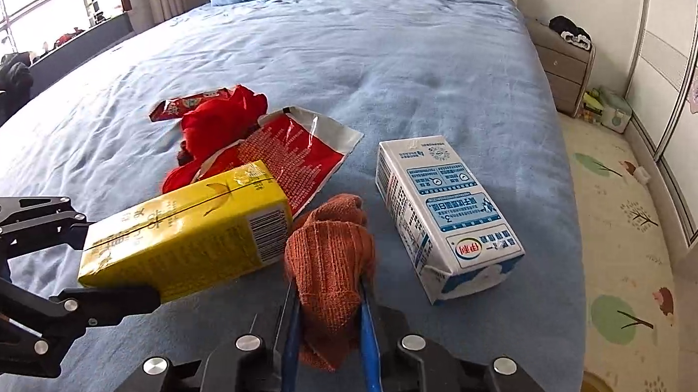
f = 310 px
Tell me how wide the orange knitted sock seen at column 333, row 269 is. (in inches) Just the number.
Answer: 1
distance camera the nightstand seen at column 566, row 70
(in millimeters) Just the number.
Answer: 1076
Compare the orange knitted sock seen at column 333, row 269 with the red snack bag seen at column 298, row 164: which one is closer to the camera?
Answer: orange knitted sock
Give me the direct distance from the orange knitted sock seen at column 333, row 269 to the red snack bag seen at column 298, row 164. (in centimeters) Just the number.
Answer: 11
